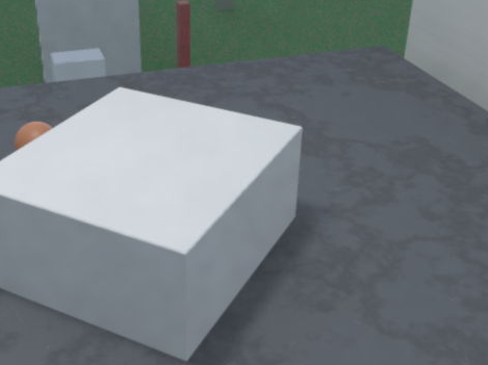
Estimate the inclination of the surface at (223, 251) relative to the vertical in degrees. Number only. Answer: 0
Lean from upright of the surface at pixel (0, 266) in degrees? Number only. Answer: 0
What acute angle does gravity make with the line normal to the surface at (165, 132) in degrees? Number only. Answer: 0
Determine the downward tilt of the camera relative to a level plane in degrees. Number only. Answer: 30
